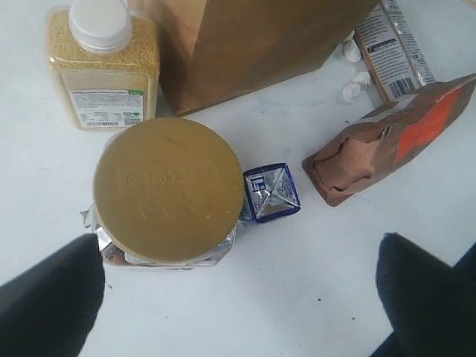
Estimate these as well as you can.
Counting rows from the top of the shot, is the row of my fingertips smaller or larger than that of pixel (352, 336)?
Smaller
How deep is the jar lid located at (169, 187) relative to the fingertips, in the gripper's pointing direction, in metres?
0.102 m
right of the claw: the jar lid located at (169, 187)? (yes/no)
No
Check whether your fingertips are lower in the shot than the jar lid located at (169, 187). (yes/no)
Yes
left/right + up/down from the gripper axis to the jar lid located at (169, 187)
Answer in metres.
Left by 0.043 m, down by 0.021 m
